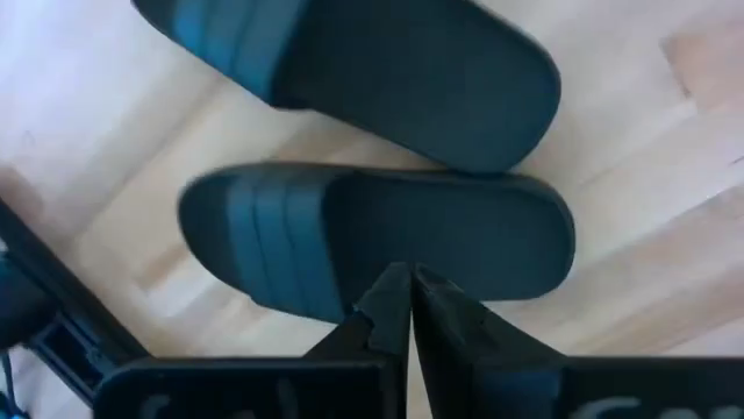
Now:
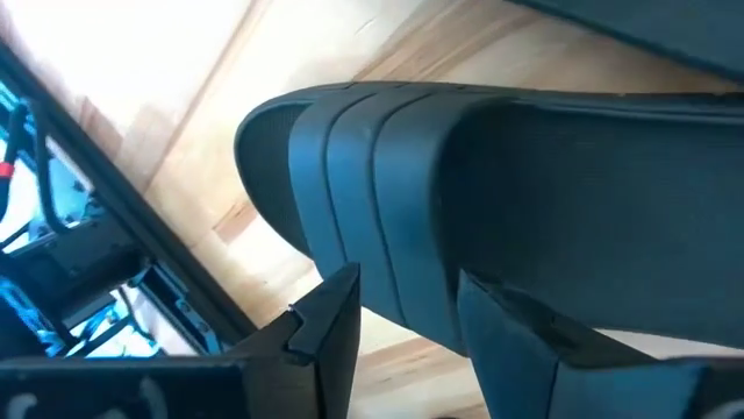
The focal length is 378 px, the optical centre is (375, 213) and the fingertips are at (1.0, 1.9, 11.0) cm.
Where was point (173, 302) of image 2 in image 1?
[82, 355]
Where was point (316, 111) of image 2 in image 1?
[243, 181]
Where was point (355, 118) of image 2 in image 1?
[272, 182]
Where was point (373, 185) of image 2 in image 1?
[287, 226]
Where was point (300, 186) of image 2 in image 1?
[236, 231]
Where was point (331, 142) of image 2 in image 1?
[258, 199]
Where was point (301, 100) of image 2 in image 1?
[228, 175]
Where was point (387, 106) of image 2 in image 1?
[288, 177]
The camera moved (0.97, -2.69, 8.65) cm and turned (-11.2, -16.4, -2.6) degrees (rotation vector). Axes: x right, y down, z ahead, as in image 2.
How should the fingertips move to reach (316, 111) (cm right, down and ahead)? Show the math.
Match in image 1: (243, 181)
Lens distortion: small
With the camera's turn undone = (243, 181) rotated by (11.2, 16.4, 2.6) degrees = (357, 104)
Disparity in x = 357 − 316 = 41 px
Pixels from centre = 357 − 375 = -18 px
Depth = (focal length × move right − pixels from centre × move ahead) ÷ disparity = (378 × 0.97 − (-18) × 8.65) ÷ 41 = (366.66 − (-155.7)) ÷ 41 = 522.36 ÷ 41 = 12.7 cm
Right of the camera = (x − centre x) × depth ÷ focal length = (316 − 375) × 12.7 ÷ 378 = -2.0 cm
Down from the camera = (y − centre y) × depth ÷ focal length = (111 − 213) × 12.7 ÷ 378 = -3.4 cm
Offset = (right, down, depth) − fingertips = (-2.0, -3.4, 12.7) − (1.0, 1.9, 11.0) = (-3.0, -5.3, 1.7) cm
Would the fingertips close on that exact spot? no
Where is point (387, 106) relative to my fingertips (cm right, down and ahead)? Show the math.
Match in image 1: (288, 177)
Lens distortion: small
With the camera's turn undone = (288, 177) rotated by (11.2, 16.4, 2.6) degrees = (400, 100)
Disparity in x = 400 − 387 = 13 px
Pixels from centre = 400 − 375 = 25 px
Depth = (focal length × move right − pixels from centre × move ahead) ÷ disparity = (378 × 0.97 − 25 × 8.65) ÷ 13 = (366.66 − 216.25) ÷ 13 = 150.41 ÷ 13 = 11.6 cm
Right of the camera = (x − centre x) × depth ÷ focal length = (387 − 375) × 11.6 ÷ 378 = 0.4 cm
Down from the camera = (y − centre y) × depth ÷ focal length = (106 − 213) × 11.6 ÷ 378 = -3.3 cm
Offset = (right, down, depth) − fingertips = (0.4, -3.3, 11.6) − (1.0, 1.9, 11.0) = (-0.6, -5.2, 0.6) cm
Would the fingertips close on that exact spot? no
